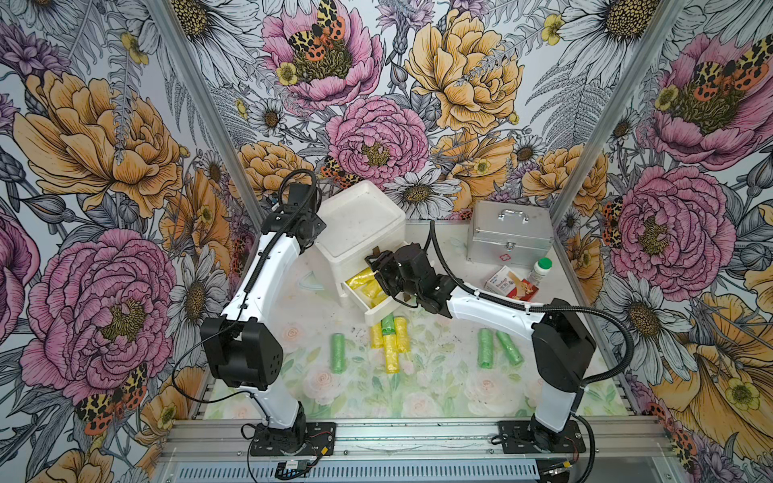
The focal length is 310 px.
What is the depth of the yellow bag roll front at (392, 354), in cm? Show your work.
True size ≈ 10.9 cm
Endpoints: (390, 334), (393, 374)
Apparent size = √((393 - 390)² + (374 - 334)²) = 40 px
Depth = focal length × true size / apparent size = 310 × 10.9 / 40 = 84.5 cm
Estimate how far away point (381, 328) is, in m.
0.92
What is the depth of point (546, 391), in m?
0.57
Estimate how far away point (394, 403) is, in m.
0.81
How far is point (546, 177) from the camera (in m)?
1.12
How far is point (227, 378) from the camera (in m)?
0.49
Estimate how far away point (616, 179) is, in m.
0.92
